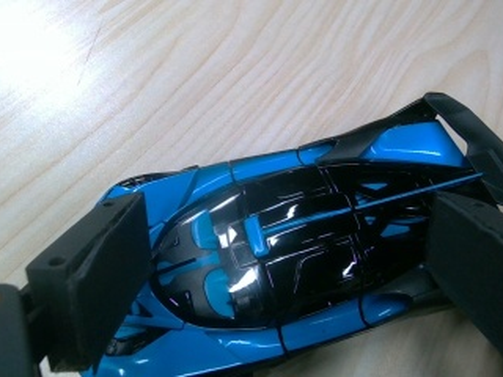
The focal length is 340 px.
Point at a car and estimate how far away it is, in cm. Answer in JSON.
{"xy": [286, 231], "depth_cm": 9.4}
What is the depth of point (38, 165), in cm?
14.0
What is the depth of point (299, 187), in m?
0.102
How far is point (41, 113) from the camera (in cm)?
15.1
